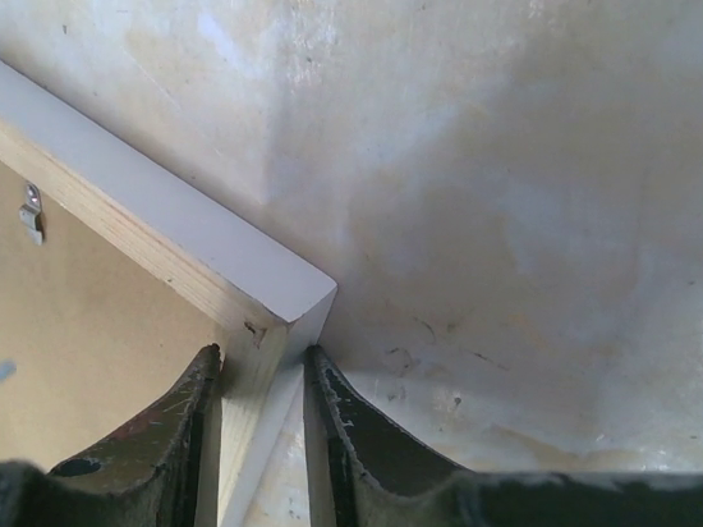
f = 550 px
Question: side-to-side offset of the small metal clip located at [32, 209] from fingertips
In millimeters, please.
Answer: 79 mm left, roughly.

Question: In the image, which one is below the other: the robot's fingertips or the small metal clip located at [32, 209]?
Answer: The robot's fingertips appear below the small metal clip located at [32, 209] in the image.

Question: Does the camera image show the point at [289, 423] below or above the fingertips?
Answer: In the camera image, the point at [289, 423] is below the fingertips.

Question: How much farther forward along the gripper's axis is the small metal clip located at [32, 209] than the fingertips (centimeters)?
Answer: About 5.6 cm along the axis.

